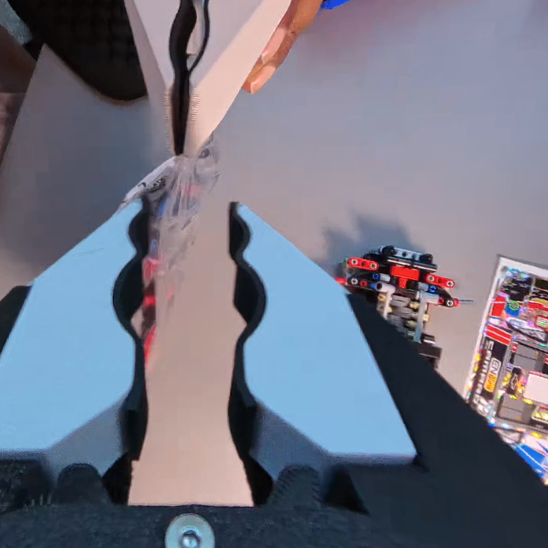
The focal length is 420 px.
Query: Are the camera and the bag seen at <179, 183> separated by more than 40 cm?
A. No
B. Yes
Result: A
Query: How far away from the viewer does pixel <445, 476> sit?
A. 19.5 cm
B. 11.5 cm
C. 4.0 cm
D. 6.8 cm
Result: D
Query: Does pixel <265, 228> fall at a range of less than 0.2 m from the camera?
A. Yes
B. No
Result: A
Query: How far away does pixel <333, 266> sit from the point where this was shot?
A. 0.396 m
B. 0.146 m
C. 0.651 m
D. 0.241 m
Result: A
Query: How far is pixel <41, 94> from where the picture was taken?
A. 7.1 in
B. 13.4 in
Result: B
